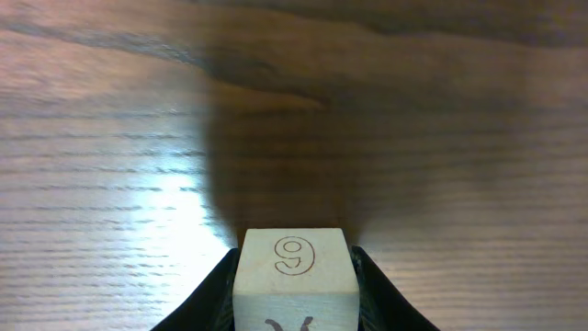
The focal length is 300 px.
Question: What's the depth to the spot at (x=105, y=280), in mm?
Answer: ~102 mm

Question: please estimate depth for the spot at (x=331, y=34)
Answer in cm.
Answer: ~8.0 cm

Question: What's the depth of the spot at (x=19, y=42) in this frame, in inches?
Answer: ~3.0 in

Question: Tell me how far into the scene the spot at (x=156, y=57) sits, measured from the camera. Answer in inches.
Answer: ~3.2 in

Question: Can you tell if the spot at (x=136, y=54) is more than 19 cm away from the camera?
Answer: No

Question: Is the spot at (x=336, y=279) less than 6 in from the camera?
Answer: Yes

